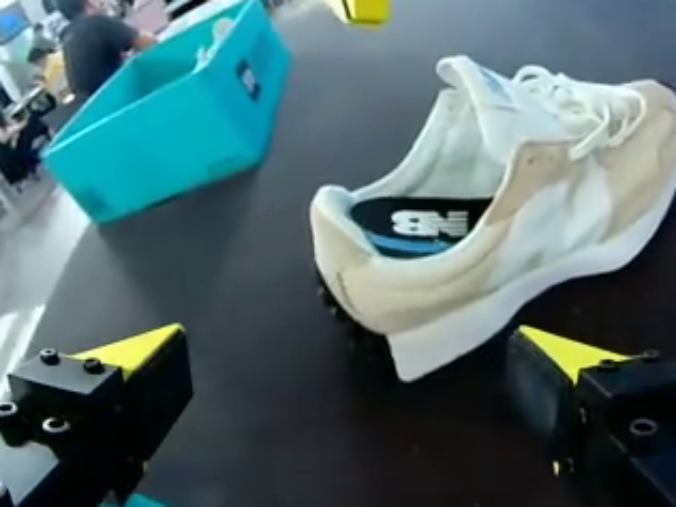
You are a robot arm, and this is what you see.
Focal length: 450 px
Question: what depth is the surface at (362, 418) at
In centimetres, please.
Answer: Somewhere near 27.2 centimetres.

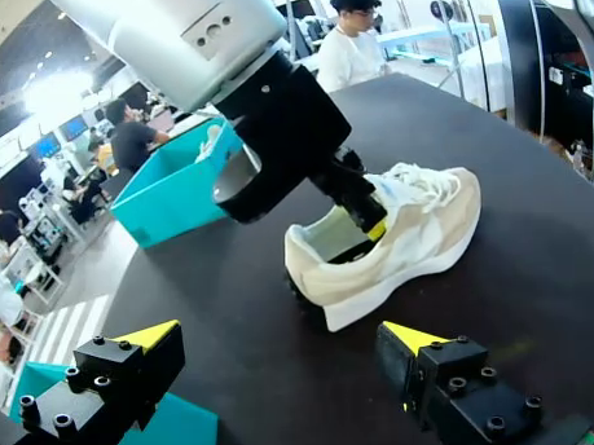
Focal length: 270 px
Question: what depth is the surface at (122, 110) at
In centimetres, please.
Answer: Somewhere near 174.3 centimetres.

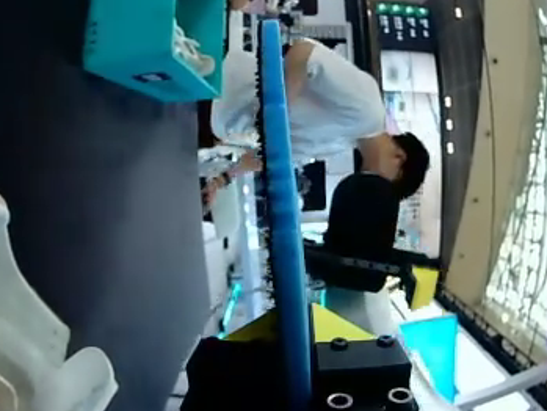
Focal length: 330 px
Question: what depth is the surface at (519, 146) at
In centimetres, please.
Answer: Somewhere near 449.8 centimetres.

